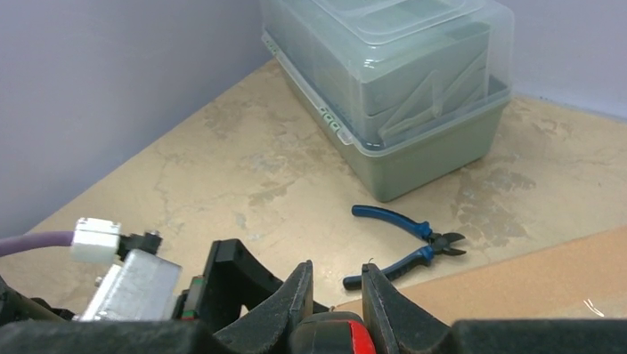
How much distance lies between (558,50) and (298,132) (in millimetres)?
431

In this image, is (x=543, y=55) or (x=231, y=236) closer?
(x=231, y=236)

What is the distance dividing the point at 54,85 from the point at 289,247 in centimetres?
43.5

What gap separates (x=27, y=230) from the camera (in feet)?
2.150

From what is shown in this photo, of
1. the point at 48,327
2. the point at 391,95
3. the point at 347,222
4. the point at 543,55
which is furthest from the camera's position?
the point at 543,55

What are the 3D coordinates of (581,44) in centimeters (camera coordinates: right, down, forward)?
(39.8, -19.7, 55.0)

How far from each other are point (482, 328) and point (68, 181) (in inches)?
29.94

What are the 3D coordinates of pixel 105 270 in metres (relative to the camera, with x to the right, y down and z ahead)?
(-0.280, 0.127, 0.536)

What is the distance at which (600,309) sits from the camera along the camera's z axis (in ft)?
0.660

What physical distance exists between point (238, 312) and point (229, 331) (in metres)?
0.187

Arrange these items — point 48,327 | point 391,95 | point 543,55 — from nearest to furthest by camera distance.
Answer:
point 48,327 < point 391,95 < point 543,55

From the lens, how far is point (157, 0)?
67.9 cm

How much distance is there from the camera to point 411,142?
0.438 m

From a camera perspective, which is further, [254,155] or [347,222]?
[254,155]

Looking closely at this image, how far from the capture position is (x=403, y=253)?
1.512 feet

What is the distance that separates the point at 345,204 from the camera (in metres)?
0.536

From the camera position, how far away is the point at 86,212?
0.630 m

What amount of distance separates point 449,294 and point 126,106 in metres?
0.650

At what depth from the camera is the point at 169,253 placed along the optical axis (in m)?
0.536

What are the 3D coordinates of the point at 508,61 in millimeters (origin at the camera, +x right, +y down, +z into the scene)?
(225, -133, 434)

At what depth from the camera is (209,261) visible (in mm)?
244

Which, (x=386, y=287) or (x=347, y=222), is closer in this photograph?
(x=386, y=287)

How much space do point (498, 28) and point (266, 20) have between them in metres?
0.399
